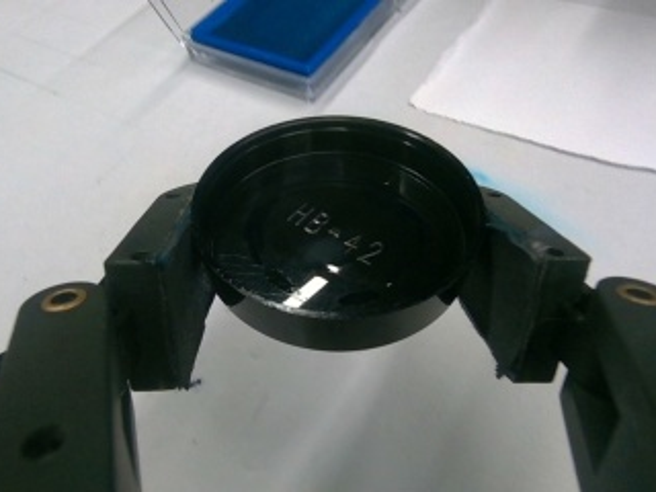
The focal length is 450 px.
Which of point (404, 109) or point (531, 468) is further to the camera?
point (404, 109)

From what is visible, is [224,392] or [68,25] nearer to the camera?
[224,392]

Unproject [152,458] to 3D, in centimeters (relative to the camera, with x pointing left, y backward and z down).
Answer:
(5.7, -14.0, 6.8)

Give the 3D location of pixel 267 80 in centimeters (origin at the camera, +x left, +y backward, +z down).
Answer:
(3.2, -23.1, -8.7)

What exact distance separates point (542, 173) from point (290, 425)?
0.139 metres

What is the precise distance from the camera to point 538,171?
186mm

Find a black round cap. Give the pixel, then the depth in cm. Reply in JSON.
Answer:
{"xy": [335, 247], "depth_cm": 9.5}

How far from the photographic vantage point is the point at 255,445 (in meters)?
0.139

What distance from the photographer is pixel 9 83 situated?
26.4cm

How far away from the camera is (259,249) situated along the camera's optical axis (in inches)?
3.79

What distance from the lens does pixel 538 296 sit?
75 mm

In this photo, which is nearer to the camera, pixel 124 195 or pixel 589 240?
pixel 589 240

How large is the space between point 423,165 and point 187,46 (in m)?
0.195

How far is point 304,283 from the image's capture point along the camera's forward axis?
0.091 meters

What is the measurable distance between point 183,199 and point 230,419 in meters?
0.083

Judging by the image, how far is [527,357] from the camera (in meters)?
0.079

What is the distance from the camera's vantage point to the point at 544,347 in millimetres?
79
